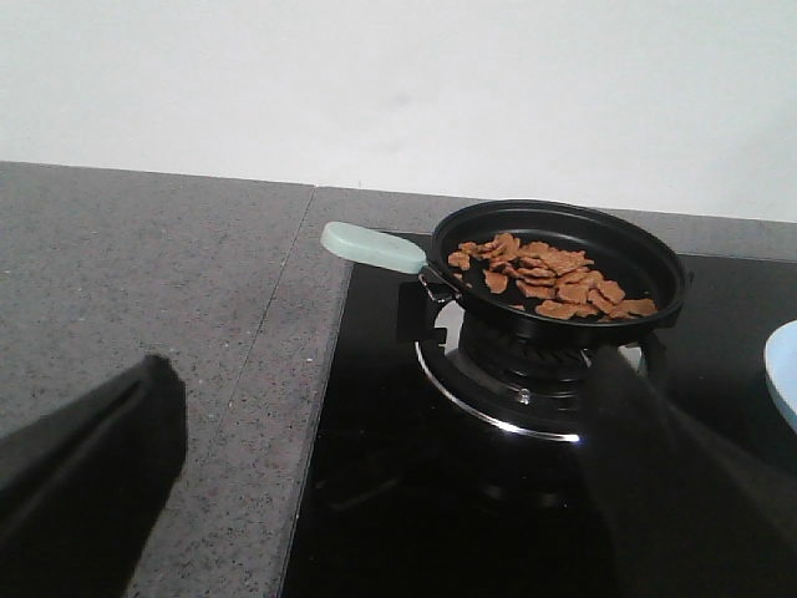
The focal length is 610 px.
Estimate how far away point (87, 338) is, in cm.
44.4
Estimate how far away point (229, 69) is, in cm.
62.3
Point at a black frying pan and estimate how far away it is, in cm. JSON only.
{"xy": [631, 258], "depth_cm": 44.7}
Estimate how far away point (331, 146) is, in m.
0.663
